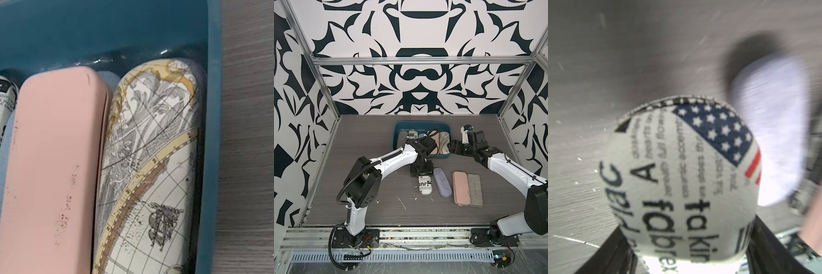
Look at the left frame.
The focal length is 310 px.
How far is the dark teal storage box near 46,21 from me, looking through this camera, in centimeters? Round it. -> 29 centimeters or so.
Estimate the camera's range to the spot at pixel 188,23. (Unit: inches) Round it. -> I'd estimate 10 inches.
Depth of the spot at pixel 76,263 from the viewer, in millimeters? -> Estimated at 184 millimeters.
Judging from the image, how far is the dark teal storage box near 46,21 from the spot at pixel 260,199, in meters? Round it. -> Around 0.22 meters, point to point.
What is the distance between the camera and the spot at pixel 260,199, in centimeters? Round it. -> 22 centimeters or so.
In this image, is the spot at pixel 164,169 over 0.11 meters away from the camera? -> yes
